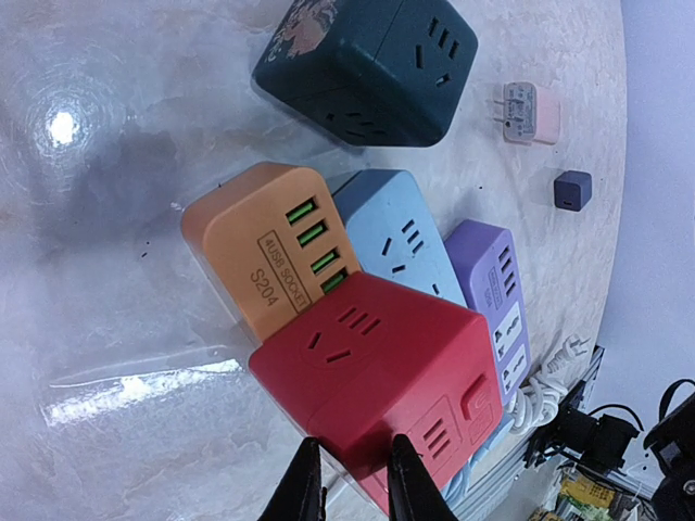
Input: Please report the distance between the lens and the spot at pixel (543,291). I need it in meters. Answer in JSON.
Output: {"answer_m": 0.350}
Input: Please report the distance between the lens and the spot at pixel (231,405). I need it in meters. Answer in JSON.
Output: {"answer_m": 0.166}
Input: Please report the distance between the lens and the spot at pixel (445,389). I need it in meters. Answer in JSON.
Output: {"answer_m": 0.103}
